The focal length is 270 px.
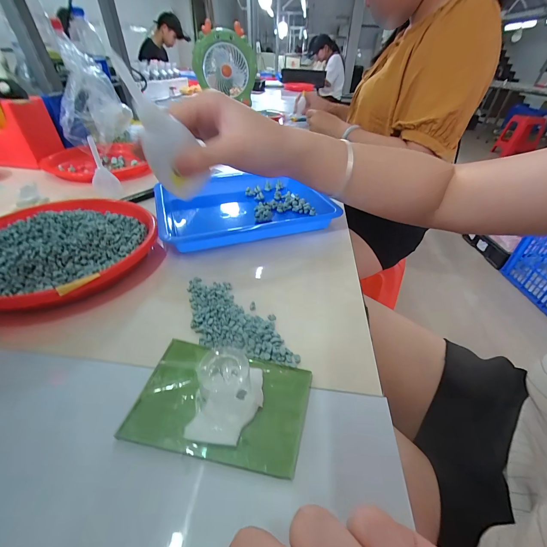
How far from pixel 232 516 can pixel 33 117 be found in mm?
627

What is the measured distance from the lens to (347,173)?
279mm

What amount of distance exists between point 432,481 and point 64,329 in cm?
35.0

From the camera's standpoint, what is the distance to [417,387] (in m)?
0.347

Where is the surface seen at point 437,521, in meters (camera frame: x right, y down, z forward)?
(0.135, 0.203, 0.220)

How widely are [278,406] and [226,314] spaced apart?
83 millimetres

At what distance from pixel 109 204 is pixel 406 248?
742 mm

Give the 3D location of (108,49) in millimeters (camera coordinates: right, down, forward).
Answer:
(-485, -658, 788)

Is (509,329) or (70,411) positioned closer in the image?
(70,411)

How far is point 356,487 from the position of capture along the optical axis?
13.8 centimetres

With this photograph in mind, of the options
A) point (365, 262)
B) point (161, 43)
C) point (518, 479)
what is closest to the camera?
point (518, 479)

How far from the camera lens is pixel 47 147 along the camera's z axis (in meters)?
0.477

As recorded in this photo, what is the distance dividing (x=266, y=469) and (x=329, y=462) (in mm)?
35

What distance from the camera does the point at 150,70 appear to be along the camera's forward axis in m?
1.373

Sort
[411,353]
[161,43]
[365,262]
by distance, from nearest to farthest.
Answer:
[411,353]
[365,262]
[161,43]

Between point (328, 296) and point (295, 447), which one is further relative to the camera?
point (328, 296)

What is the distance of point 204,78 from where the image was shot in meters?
1.150

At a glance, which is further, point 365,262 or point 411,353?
point 365,262

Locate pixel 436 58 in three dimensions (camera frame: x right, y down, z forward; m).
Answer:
(0.321, -0.423, 0.528)

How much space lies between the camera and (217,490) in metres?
0.138

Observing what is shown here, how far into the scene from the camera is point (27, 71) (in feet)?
1.854

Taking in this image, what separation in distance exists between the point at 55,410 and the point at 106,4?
95.0 centimetres

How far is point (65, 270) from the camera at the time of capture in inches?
9.65
